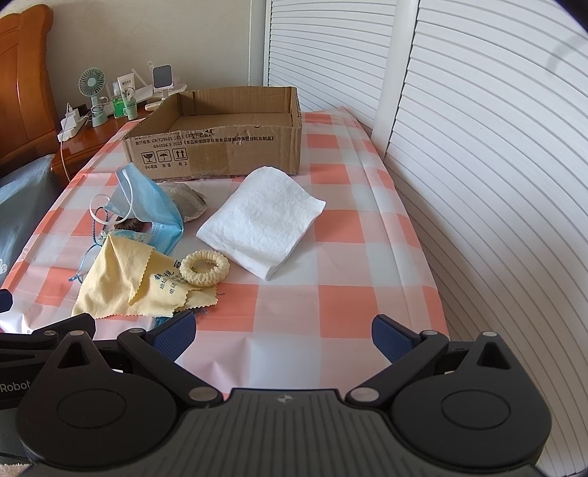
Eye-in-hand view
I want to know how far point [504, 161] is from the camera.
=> About 261 millimetres
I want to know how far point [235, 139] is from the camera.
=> About 329 millimetres
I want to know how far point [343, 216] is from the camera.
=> About 324 millimetres
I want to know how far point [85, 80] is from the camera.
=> About 585 millimetres
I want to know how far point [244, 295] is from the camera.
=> About 248 millimetres
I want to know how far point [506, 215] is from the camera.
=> About 281 millimetres
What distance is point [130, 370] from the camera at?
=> About 75 millimetres
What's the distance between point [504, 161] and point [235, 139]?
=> About 363 millimetres
